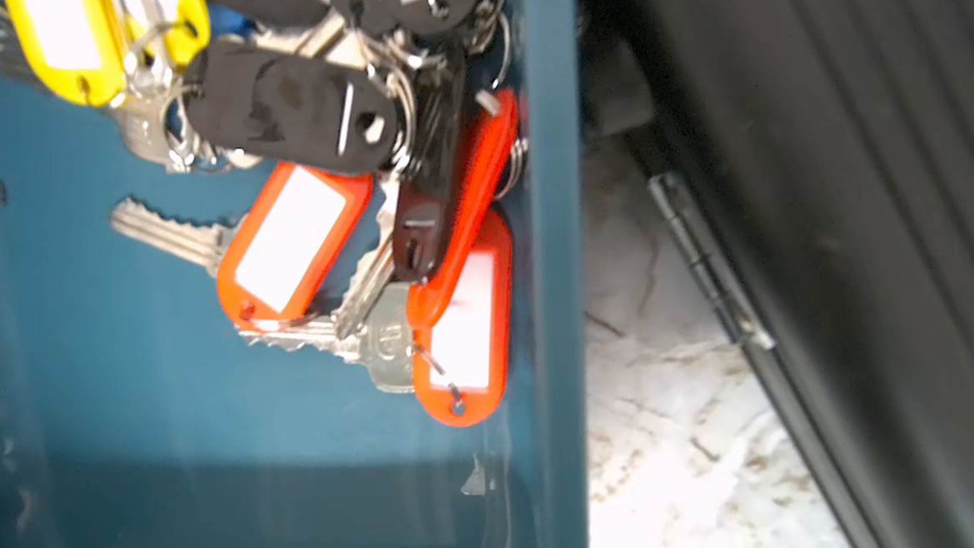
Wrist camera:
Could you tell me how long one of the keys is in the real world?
It measures roughly 49 millimeters.
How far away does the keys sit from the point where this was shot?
Approximately 121 millimeters.
